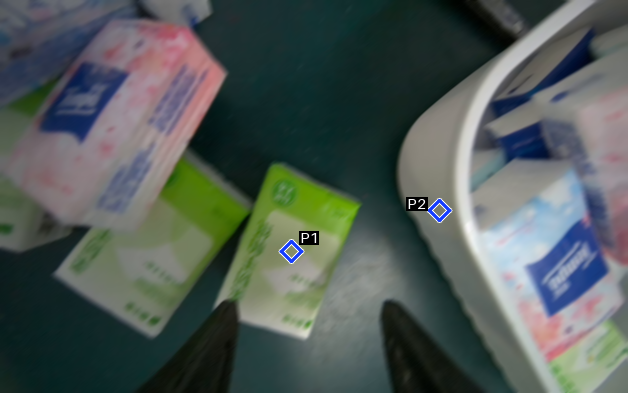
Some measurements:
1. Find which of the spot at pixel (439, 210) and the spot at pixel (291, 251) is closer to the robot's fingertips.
The nearer one: the spot at pixel (291, 251).
